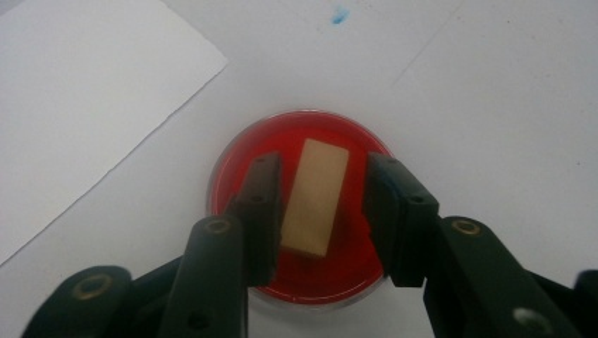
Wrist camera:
the tan rectangular block located at (315,196) camera depth:
9.6 centimetres
the surface at (284,295) z distance from camera:
10.7 centimetres
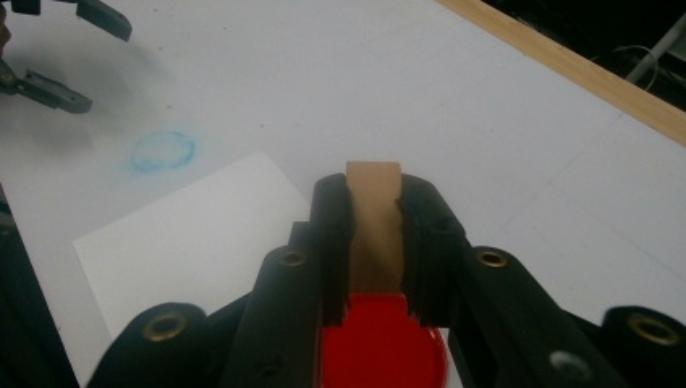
the small wooden stamp located at (372,212) camera depth:
9.8 centimetres
the surface at (327,269) z distance from camera:
7.9 centimetres
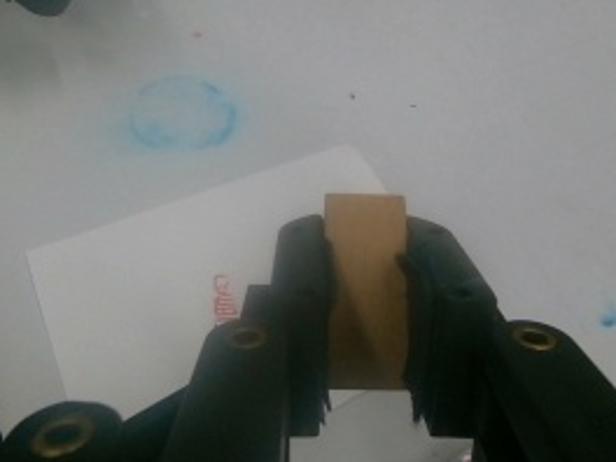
the white paper sheet located at (141,304) camera depth:
19.2 centimetres
the surface at (26,183) z distance from camera:
21.3 centimetres
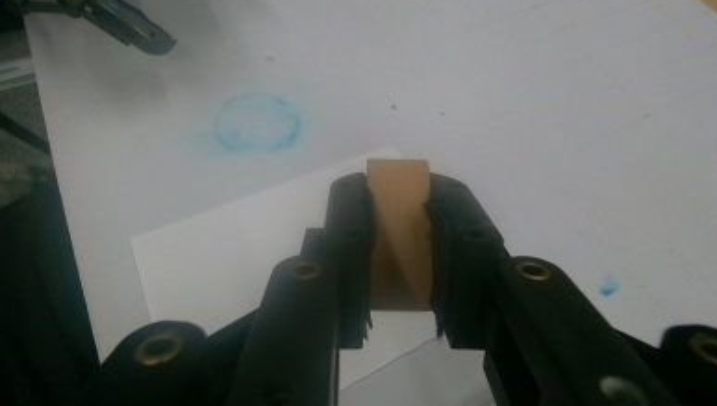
the sheet located at (221,253) camera depth:
19.4 centimetres
the surface at (365,249) z distance from camera:
8.0 centimetres
